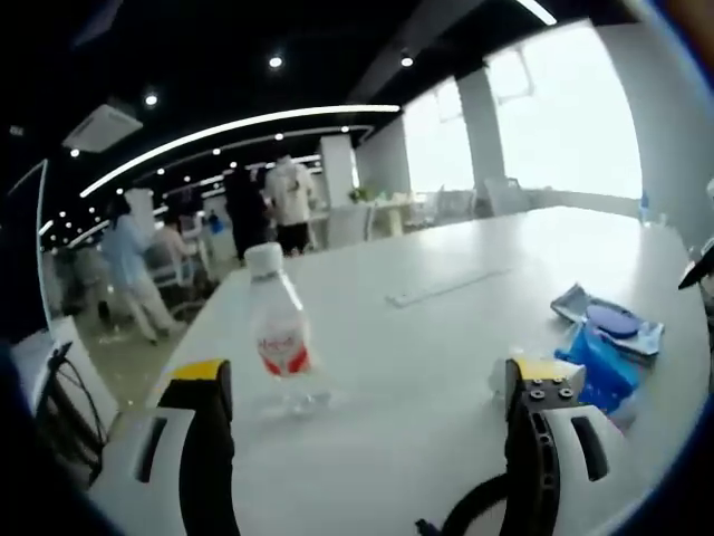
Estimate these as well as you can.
farther of the point at (488,87) and the point at (289,417) - the point at (488,87)
the point at (231,153) z-depth - 4.51 m
less depth (the point at (490,104) vs the point at (192,121)) - the point at (490,104)
distance between the point at (231,153) and the point at (366,407) - 6.00 m
Distance (the point at (289,417), the point at (192,121)) - 4.31 m
